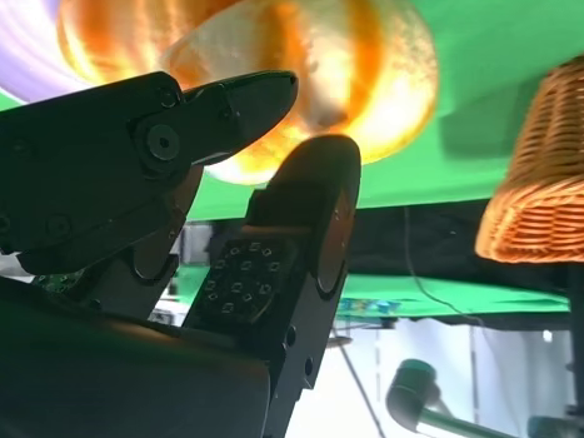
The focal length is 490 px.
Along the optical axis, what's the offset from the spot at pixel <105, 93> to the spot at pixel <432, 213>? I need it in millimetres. 702
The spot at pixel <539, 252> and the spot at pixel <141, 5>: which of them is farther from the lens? spot at pixel <539, 252>
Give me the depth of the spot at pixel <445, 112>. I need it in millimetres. 312
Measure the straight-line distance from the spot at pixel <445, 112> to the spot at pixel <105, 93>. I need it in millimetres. 253
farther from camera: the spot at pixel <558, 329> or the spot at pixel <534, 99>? spot at pixel <558, 329>
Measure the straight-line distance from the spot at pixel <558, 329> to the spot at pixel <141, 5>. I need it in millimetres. 1294
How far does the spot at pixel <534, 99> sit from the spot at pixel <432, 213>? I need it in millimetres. 546
